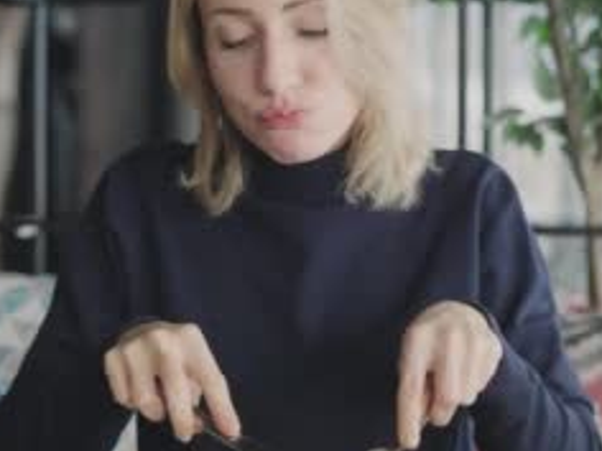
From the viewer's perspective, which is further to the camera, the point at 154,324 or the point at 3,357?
the point at 3,357

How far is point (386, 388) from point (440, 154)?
0.29 m

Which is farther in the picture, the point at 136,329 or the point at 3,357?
the point at 3,357

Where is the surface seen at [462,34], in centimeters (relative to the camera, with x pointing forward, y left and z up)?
(257, -26, 30)

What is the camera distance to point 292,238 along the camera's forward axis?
1692mm

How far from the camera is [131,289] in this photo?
1.73m

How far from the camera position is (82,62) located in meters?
5.41

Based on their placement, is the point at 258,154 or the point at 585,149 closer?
the point at 258,154

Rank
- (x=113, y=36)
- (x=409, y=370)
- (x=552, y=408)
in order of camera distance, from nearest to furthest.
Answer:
(x=409, y=370) < (x=552, y=408) < (x=113, y=36)

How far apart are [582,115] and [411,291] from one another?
1.05 meters

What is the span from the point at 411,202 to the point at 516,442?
0.35m

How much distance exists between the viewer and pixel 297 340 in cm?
167

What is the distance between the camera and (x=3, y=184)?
772 centimetres

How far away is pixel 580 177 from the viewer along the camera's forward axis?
8.69ft

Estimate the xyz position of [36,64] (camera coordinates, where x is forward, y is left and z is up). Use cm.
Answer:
(280, 45, 28)

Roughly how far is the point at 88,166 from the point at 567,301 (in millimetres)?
2587

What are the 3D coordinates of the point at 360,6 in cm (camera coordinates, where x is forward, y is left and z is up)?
(158, -6, 21)

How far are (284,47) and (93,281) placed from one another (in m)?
0.37

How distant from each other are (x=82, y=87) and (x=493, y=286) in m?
3.82

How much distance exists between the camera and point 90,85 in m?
5.31

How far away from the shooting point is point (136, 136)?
511 cm

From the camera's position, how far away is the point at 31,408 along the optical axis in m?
1.55

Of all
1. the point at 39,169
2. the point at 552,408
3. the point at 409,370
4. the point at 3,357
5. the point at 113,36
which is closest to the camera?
the point at 409,370
